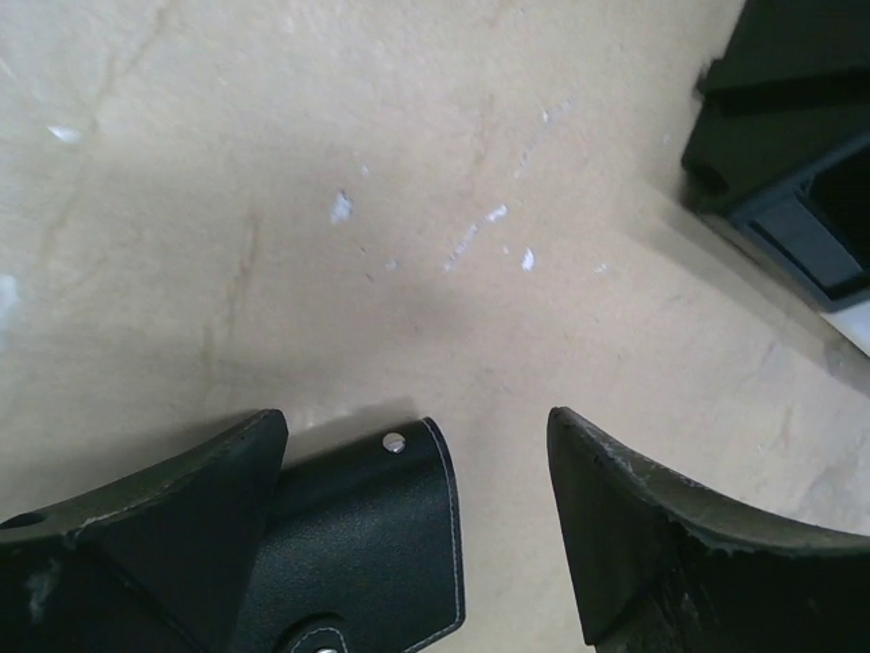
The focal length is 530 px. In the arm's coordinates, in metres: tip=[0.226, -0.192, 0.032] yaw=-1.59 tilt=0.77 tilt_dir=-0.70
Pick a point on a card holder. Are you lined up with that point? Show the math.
Card holder: pixel (360, 544)
Spot straight below the gripper: (376, 393)
Offset right in the picture ≈ -0.016 m
Offset up in the picture ≈ -0.034 m
Picture right, in the arm's axes = (cos(yaw), sin(yaw)) = (cos(-1.59), sin(-1.59)) = (-0.019, -1.000)
Picture up, in the arm's axes = (-sin(yaw), cos(yaw)) = (1.000, -0.019)
Move = offset right × picture right + offset up × picture up = -0.016 × (-0.019, -1.000) + (-0.034) × (1.000, -0.019) = (-0.034, 0.017) m
Target = tip + move = (0.226, -0.192) + (-0.034, 0.017) = (0.192, -0.175) m
Length of the move = √((-0.034)² + 0.017²) = 0.038 m
Lined up (within 0.02 m)? 0.038 ≥ 0.02, so no
